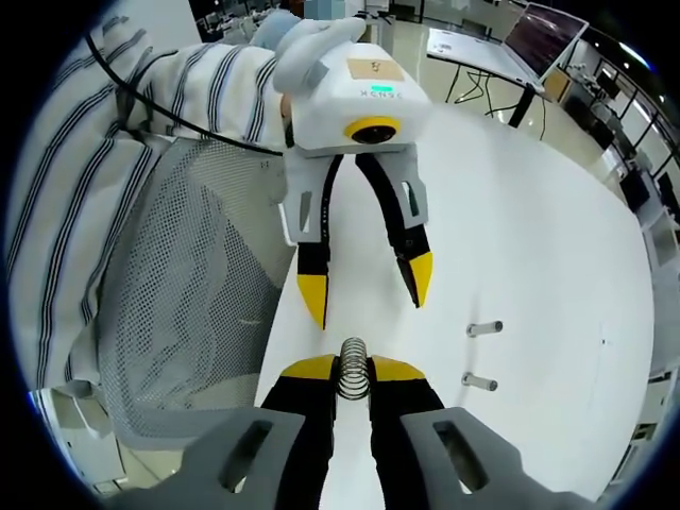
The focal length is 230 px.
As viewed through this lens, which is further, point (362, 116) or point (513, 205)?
point (513, 205)

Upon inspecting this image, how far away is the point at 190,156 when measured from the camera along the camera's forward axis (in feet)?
0.58

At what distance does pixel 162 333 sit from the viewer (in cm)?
15.6

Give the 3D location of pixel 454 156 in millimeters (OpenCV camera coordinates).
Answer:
(180, -177, 327)

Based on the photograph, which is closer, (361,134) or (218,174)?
(361,134)

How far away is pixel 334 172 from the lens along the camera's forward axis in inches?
5.69

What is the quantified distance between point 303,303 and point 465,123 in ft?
1.53

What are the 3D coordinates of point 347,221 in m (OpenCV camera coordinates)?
(-0.001, -0.049, 0.286)

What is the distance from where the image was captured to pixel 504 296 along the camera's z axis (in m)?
0.24

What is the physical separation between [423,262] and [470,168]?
262 millimetres

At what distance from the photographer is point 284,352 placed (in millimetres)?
232

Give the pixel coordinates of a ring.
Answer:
(353, 380)

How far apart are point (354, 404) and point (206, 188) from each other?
0.28 metres

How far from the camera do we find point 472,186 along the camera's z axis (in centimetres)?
30.3

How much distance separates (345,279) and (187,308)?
0.599 feet

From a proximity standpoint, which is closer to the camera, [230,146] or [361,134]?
[361,134]

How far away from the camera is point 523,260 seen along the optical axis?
257 millimetres

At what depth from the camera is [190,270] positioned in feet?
0.64
